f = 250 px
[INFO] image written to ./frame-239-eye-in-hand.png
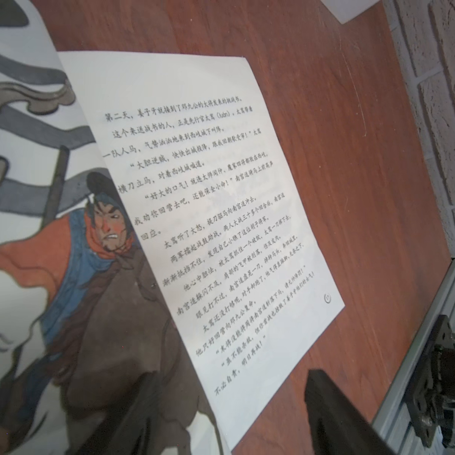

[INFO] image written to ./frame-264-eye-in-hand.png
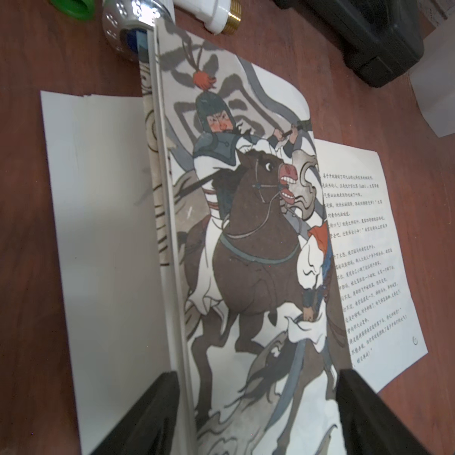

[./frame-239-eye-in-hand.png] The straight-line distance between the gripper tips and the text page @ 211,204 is 4.0 inches.
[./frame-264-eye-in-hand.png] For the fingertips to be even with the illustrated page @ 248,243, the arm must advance 2.2 inches.
